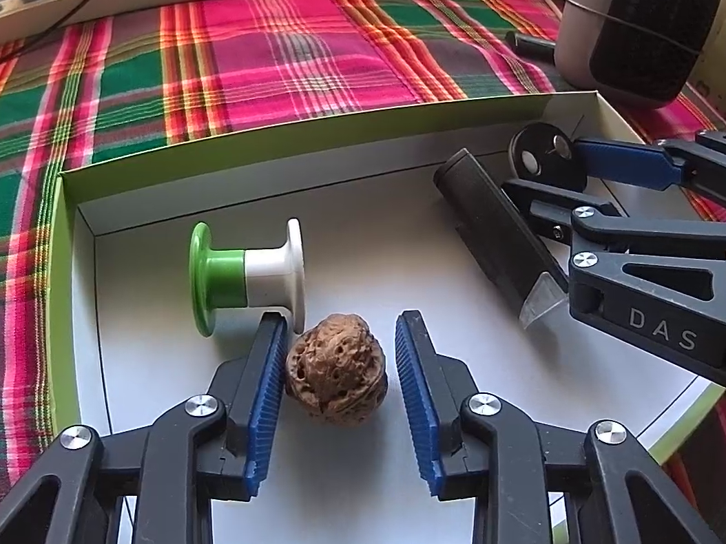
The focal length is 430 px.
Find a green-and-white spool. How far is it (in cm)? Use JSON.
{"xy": [226, 277], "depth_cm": 11.2}
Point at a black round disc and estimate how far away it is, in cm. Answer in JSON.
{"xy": [540, 153], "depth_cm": 16.4}
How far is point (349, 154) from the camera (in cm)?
15.7
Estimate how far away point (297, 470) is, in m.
0.10
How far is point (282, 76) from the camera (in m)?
0.21
